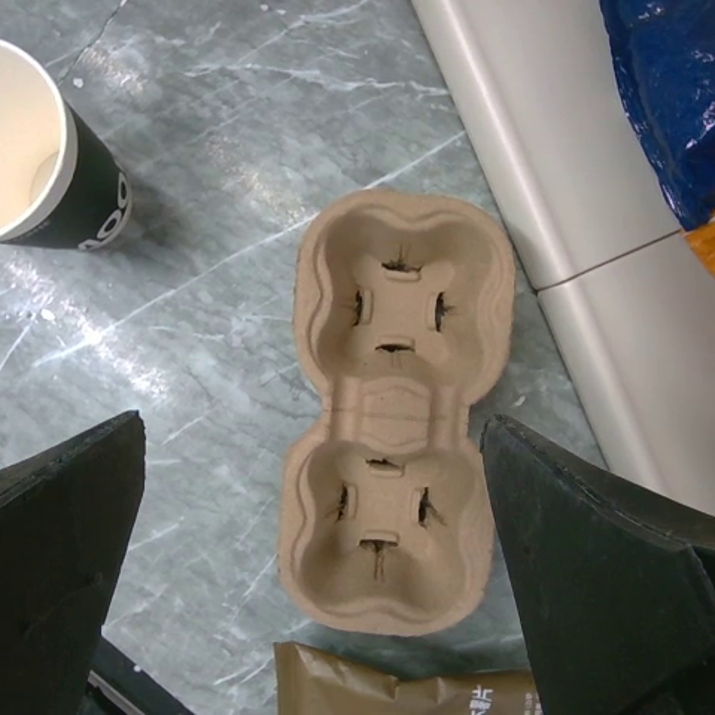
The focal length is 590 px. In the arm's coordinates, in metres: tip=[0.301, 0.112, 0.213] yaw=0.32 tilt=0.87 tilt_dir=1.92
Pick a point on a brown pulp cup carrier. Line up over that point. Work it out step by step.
Brown pulp cup carrier: at (395, 410)
Going straight down, the gripper lands at: (337, 390)
Offset right in the picture ≈ 0.028 m
Offset up in the picture ≈ -0.009 m
Picture right, in the arm's axes = (cos(yaw), sin(yaw)) = (cos(0.32), sin(0.32)) = (0.949, 0.315)
Picture up, in the arm's axes = (-sin(yaw), cos(yaw)) = (-0.315, 0.949)
Move = offset right × picture right + offset up × picture up = 0.028 × (0.949, 0.315) + (-0.009) × (-0.315, 0.949) = (0.029, 0.000) m
Goal = tip + move = (0.301, 0.112) + (0.029, 0.000) = (0.330, 0.112) m
Distance to move = √(0.029² + 0.000²) = 0.029 m
Lined up before moving (within 0.02 m)? 0.029 ≥ 0.02, so no
